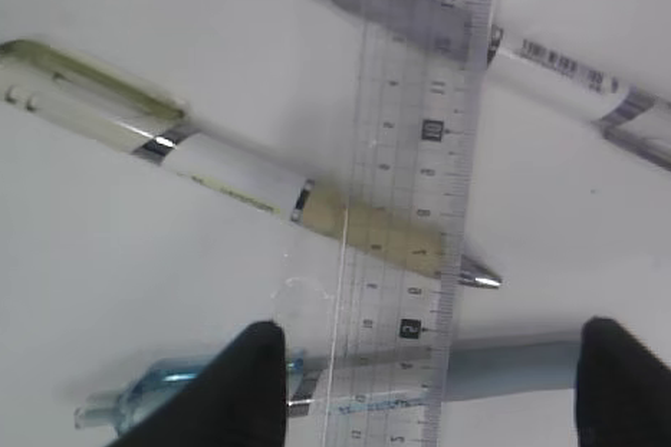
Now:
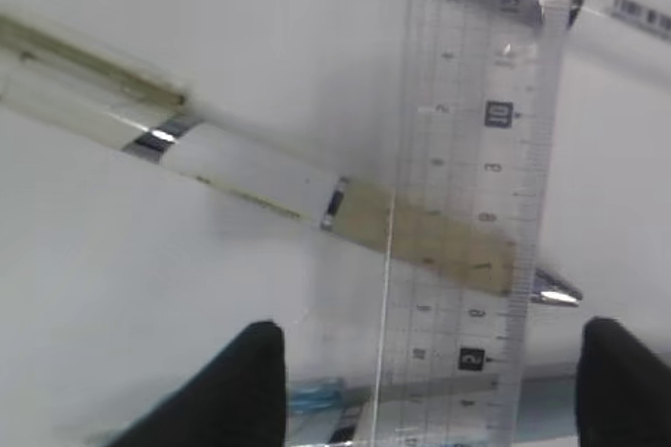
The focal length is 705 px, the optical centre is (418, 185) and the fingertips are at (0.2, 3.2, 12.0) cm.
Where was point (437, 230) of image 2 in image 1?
[383, 223]
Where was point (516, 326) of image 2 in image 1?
[446, 302]
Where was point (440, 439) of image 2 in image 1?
[384, 396]
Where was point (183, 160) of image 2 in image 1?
[180, 163]
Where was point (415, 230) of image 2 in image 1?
[366, 222]
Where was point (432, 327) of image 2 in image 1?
[378, 301]
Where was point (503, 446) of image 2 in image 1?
[435, 402]
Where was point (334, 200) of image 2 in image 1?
[301, 197]
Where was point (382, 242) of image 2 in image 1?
[339, 231]
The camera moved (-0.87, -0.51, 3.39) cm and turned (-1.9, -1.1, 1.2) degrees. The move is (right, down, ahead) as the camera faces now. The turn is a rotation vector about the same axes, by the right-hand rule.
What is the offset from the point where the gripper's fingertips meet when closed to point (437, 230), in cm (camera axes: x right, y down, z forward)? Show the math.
Same point in image 1: (383, 223)
Lens distortion: small
Corrected for the turn = (383, 223) rotated by (1.9, 1.1, -1.2) degrees = (397, 200)
Shift in x = 397 − 437 = -40 px
Pixels from centre = 397 − 418 = -21 px
Depth = (focal length × move right − pixels from centre × move ahead) ÷ shift = (705 × (-0.87) − (-21) × 3.39) ÷ (-40) = (-613.35 − (-71.19)) ÷ (-40) = -542.16 ÷ (-40) = 13.6 cm
Right of the camera = (x − centre x) × depth ÷ focal length = (437 − 418) × 13.6 ÷ 705 = 0.4 cm
Down from the camera = (y − centre y) × depth ÷ focal length = (230 − 185) × 13.6 ÷ 705 = 0.9 cm
Offset = (right, down, depth) − fingertips = (0.4, 0.9, 13.6) − (0.2, 3.2, 12.0) = (0.2, -2.3, 1.6) cm
Would the fingertips close on that exact spot? no
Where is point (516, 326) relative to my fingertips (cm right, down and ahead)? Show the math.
Same point in image 1: (446, 302)
Lens distortion: small
Corrected for the turn = (446, 302) rotated by (1.9, 1.1, -1.2) degrees = (462, 277)
Shift in x = 462 − 516 = -54 px
Pixels from centre = 462 − 418 = 44 px
Depth = (focal length × move right − pixels from centre × move ahead) ÷ shift = (705 × (-0.87) − 44 × 3.39) ÷ (-54) = (-613.35 − 149.16) ÷ (-54) = -762.51 ÷ (-54) = 14.1 cm
Right of the camera = (x − centre x) × depth ÷ focal length = (516 − 418) × 14.1 ÷ 705 = 2.0 cm
Down from the camera = (y − centre y) × depth ÷ focal length = (326 − 185) × 14.1 ÷ 705 = 2.8 cm
Offset = (right, down, depth) − fingertips = (2.0, 2.8, 14.1) − (0.2, 3.2, 12.0) = (1.8, -0.4, 2.1) cm
Would the fingertips close on that exact spot? no
